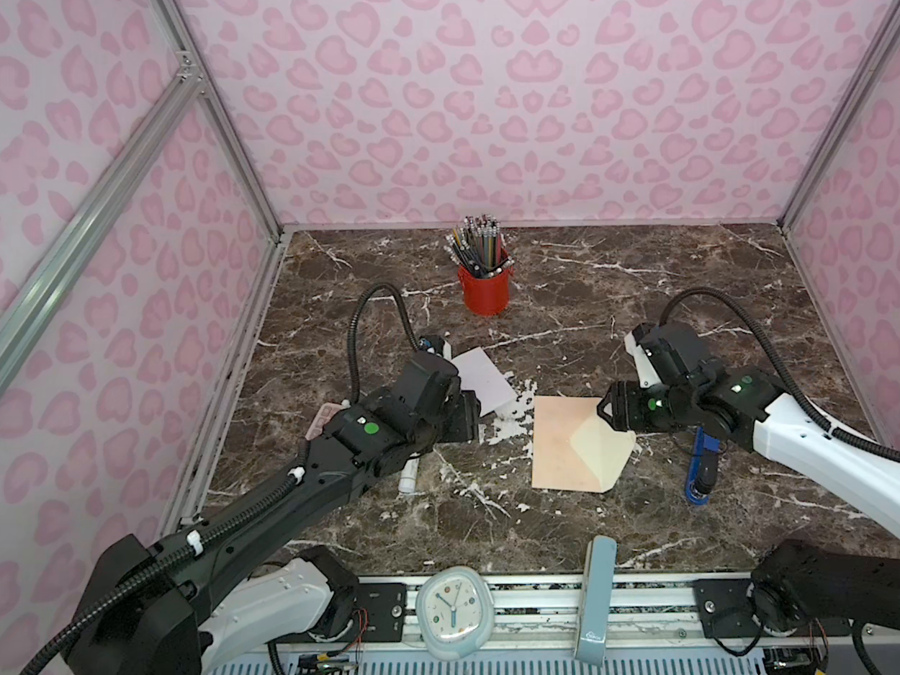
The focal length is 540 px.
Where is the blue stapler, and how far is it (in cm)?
(691, 472), 87.1 cm
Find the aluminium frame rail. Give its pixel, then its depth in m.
(536, 629), 0.736 m
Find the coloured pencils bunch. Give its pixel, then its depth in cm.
(478, 243), 99.2 cm
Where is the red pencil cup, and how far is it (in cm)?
(488, 297), 105.2 cm
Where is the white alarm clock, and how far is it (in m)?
(456, 606), 0.730 m
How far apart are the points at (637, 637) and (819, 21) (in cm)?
100.8
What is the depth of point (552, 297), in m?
1.107
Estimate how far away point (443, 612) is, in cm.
72.7
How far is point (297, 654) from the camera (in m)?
0.725
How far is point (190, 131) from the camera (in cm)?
98.1
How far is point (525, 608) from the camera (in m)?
0.760
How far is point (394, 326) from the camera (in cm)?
106.5
